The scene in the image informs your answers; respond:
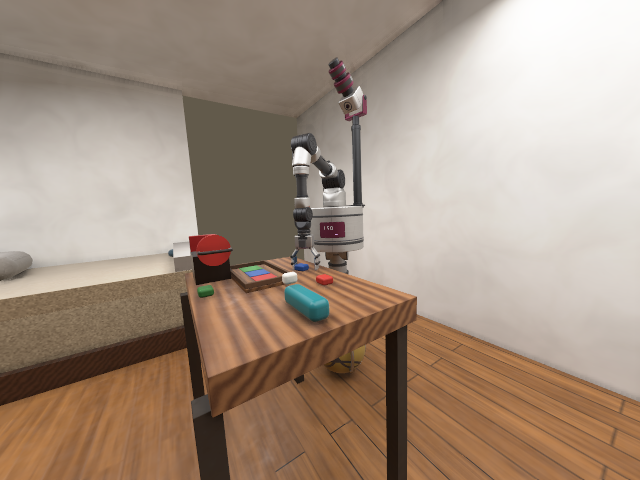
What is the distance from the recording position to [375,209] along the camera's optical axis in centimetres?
262.7

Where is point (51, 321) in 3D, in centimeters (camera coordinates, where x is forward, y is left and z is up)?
(150.5, 176.9, -53.7)

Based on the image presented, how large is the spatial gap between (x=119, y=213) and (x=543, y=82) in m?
3.970

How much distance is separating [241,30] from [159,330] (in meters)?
2.637

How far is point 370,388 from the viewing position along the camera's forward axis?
1385 mm

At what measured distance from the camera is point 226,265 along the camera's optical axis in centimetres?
100.3

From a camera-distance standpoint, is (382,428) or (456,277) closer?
(382,428)

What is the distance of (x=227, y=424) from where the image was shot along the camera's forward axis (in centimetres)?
119.1

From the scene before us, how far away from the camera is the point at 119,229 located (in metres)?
2.685

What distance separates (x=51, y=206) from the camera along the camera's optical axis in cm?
237.9

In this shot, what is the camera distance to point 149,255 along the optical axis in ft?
9.120

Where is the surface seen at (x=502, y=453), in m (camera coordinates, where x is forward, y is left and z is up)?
(0.992, -0.793, -0.928)

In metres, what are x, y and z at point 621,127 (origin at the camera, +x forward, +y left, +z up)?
(1.164, -1.537, 0.573)

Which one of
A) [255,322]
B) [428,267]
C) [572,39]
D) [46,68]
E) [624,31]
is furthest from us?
[46,68]

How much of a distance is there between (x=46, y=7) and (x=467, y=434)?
12.682 feet

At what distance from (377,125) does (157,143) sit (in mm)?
2646

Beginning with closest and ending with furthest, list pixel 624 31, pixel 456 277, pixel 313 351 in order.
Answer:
1. pixel 313 351
2. pixel 624 31
3. pixel 456 277

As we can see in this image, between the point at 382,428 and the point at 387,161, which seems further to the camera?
the point at 387,161

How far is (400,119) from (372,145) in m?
0.404

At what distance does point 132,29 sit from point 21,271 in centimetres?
235.7

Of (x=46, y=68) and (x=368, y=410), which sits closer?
(x=368, y=410)

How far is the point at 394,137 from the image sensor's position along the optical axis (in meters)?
2.308

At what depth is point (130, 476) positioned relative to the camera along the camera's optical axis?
971 mm
